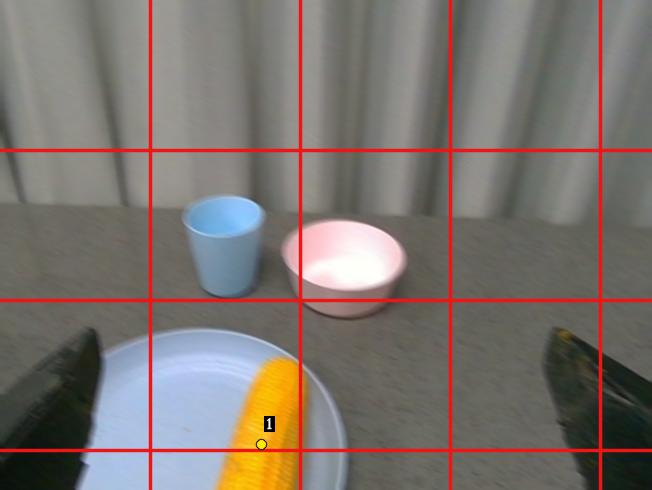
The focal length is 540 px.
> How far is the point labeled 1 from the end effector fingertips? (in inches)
10.7
